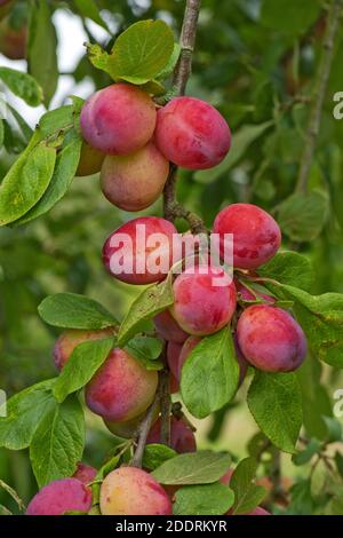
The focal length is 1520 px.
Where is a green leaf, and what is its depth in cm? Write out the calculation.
Position in the image: (58, 442)
Edges: (41, 487), (73, 396)
Span in the image = √((73 − 41)² + (487 − 396)²) = 96 px
True span ≈ 6.0 cm
Depth = focal length × true span / span in the image = 1520 × 6.0 / 96 = 95.0 cm
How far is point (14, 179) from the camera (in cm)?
95.7
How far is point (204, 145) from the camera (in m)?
0.934
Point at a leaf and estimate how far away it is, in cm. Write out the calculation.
Position in the image: (210, 374)
Edges: (197, 417), (225, 327)
Span in the image = √((225 − 197)² + (417 − 327)²) = 94 px
True span ≈ 5.5 cm
Depth = focal length × true span / span in the image = 1520 × 5.5 / 94 = 88.9 cm
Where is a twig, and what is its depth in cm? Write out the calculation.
Position in the image: (145, 430)
Edges: (134, 466), (159, 384)
Span in the image = √((159 − 134)² + (466 − 384)²) = 86 px
True span ≈ 5.3 cm
Depth = focal length × true span / span in the image = 1520 × 5.3 / 86 = 93.7 cm
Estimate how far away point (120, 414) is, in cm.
94.1
